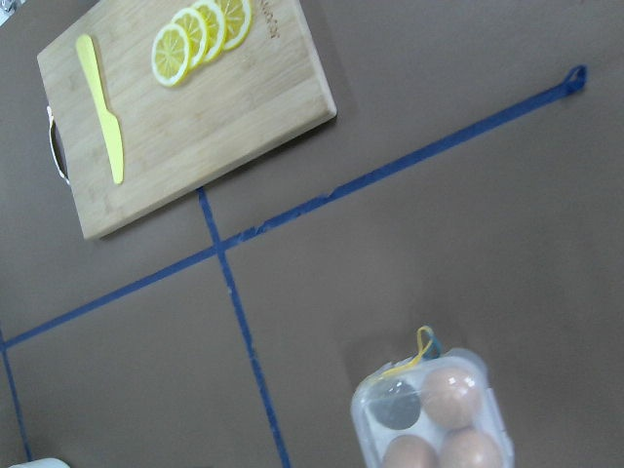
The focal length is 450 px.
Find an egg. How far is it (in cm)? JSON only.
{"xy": [451, 394], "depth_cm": 31.2}
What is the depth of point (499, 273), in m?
0.349
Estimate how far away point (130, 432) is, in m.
0.514
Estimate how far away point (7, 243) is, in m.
0.600
